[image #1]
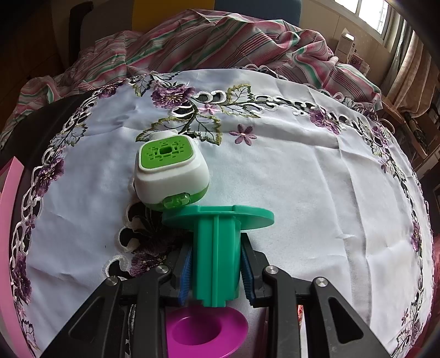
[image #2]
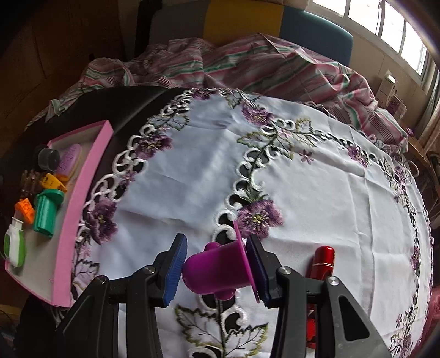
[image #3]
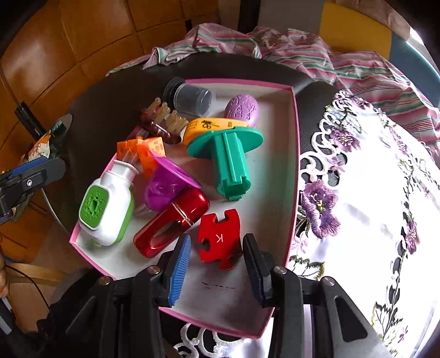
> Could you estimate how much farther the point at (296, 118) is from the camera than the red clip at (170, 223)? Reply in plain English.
3.5 cm behind.
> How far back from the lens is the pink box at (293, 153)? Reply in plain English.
Somewhere near 15.1 cm.
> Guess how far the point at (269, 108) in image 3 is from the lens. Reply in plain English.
22.1 cm.
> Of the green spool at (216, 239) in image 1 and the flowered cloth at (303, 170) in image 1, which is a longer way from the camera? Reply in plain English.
The flowered cloth, I'd say.
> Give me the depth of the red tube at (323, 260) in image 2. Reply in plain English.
Maybe 14.5 cm.
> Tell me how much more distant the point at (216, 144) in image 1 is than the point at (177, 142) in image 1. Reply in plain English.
About 5.3 cm further away.
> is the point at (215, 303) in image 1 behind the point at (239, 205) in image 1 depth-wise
no
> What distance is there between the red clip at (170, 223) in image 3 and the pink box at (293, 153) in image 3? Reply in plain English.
That's roughly 13.0 cm.
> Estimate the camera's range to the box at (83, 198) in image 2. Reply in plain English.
The camera is 17.9 cm from the box at (83, 198) in image 2.
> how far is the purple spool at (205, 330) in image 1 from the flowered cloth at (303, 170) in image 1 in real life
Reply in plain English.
approx 16.8 cm
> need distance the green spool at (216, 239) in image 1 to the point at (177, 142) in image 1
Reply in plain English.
Approximately 7.2 cm.
